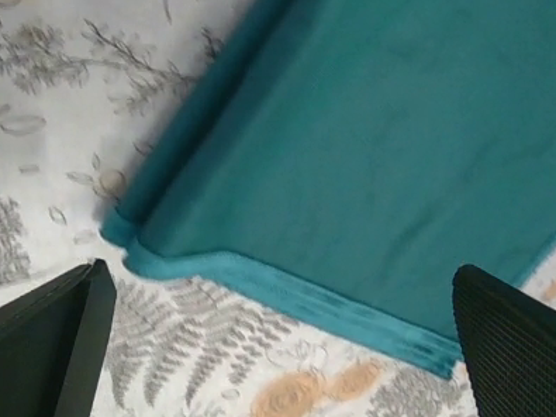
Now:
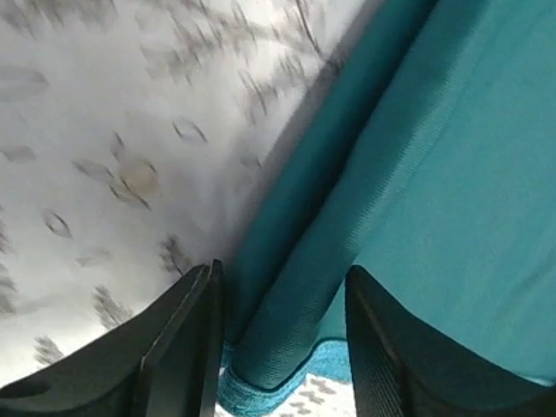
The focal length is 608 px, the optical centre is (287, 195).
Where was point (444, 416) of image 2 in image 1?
on the gripper
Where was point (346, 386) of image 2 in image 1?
[288, 333]
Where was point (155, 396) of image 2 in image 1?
on the gripper
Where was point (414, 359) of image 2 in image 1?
on the gripper
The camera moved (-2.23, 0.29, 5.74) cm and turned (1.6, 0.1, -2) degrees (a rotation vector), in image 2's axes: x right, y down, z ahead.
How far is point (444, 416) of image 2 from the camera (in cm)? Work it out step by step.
Same point in image 1: it moves with the camera, so can't triangulate
Estimated depth ≈ 5.3 cm
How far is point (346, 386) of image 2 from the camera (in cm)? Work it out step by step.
Same point in image 1: (288, 333)
Lens distortion: small
With the camera's turn undone = (288, 333) rotated by (-1.6, -0.1, 2) degrees = (282, 351)
Parallax in x = 282 - 346 = -64 px
Pixels from centre = 282 - 287 = -5 px
Depth = (focal length * move right - pixels from centre * move ahead) / parallax = (608 * (-2.23) - (-5) * 5.74) / (-64) = (-1355.84 - (-28.7)) / (-64) = -1327.14 / (-64) = 20.7 cm
